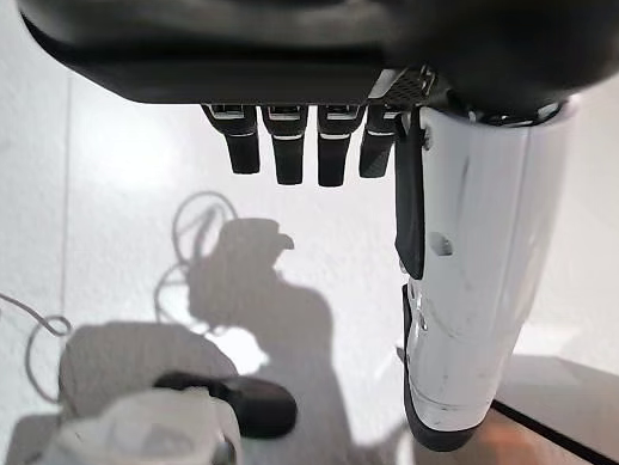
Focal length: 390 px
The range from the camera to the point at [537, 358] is 58.2 centimetres.
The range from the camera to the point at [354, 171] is 60.0 centimetres.
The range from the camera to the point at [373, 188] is 60.1 centimetres.
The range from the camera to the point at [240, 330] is 52.2 centimetres.
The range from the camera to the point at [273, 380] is 51.4 centimetres.
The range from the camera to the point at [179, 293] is 52.0 centimetres.
